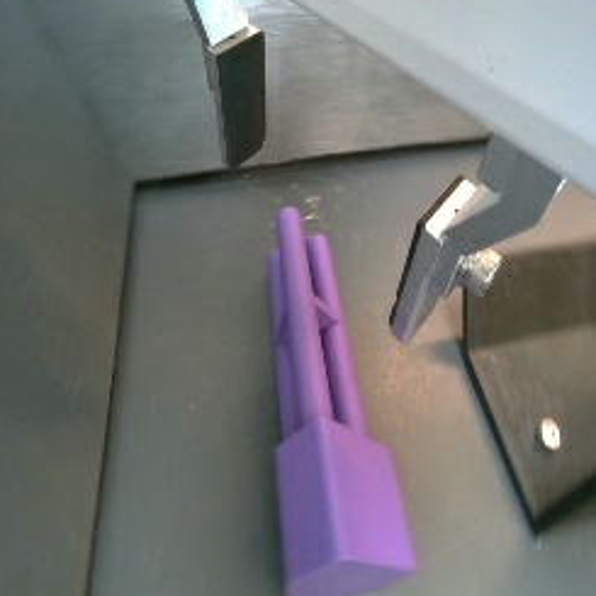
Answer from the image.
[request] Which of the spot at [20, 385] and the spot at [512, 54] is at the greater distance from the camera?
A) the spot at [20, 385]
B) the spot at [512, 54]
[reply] A
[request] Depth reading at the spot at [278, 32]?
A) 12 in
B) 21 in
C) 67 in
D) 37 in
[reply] A
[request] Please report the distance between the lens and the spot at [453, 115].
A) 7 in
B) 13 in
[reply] B
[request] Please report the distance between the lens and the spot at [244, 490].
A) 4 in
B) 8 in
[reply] B
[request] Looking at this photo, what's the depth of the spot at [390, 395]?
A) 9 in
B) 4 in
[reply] A
